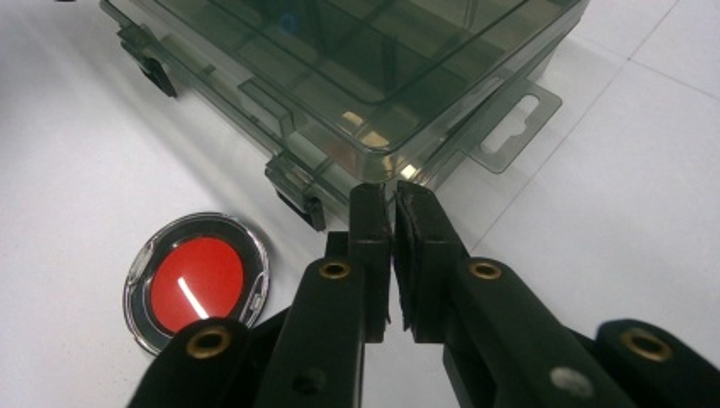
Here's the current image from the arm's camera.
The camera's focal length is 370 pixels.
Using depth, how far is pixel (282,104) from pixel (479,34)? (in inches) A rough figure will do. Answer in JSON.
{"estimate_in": 5}
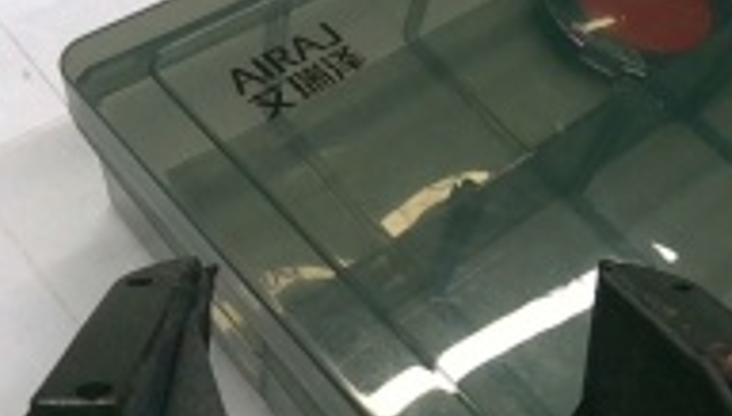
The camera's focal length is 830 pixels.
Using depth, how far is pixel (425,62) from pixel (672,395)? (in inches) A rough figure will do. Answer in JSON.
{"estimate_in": 6}
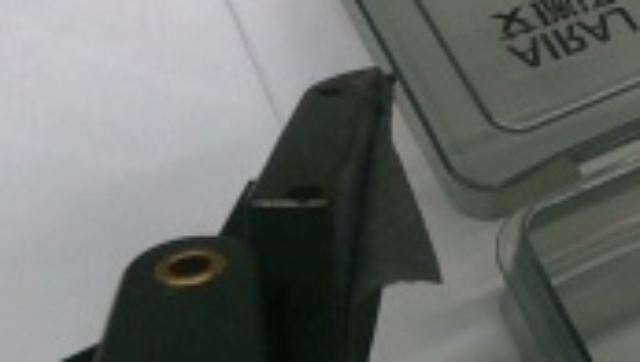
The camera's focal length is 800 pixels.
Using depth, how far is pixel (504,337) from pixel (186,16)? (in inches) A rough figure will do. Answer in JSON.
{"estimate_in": 4}
